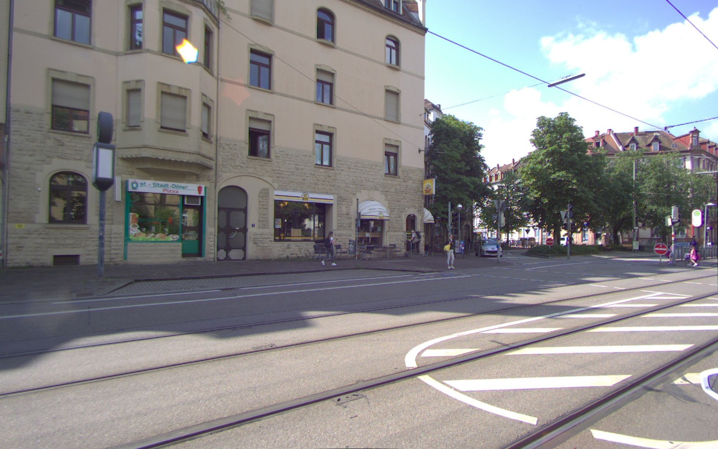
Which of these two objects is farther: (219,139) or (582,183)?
(582,183)

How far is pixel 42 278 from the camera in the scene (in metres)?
11.1

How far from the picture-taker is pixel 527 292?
30.5 ft

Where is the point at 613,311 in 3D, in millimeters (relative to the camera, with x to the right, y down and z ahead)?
(4779, 1546, 6990)

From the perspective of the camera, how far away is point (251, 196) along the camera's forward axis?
18718mm

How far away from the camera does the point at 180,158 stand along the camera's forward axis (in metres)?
15.9

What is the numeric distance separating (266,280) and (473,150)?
126 ft

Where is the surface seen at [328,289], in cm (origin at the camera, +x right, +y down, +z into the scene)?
(-94, 169, 1040)

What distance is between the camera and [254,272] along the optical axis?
14.4 meters

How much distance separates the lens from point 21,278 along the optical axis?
36.2ft

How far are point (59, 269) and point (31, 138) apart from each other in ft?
16.9

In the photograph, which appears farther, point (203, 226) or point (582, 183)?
point (582, 183)

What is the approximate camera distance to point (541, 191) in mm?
35541

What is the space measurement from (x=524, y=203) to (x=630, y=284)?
27454 millimetres

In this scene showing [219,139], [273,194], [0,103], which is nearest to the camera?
[0,103]

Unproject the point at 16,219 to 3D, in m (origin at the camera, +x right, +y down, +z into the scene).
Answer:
(-12.81, -0.28, 13.65)

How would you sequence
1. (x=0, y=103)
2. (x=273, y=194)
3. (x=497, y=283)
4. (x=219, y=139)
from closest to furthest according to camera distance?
(x=497, y=283) → (x=0, y=103) → (x=219, y=139) → (x=273, y=194)

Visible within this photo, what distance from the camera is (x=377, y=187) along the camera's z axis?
23327 millimetres

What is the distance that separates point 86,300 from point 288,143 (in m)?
12.9

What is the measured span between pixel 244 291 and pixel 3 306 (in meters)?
5.02

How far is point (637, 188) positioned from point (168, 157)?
4418 centimetres

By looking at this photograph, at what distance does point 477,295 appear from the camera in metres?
8.77

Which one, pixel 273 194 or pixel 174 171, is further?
pixel 273 194
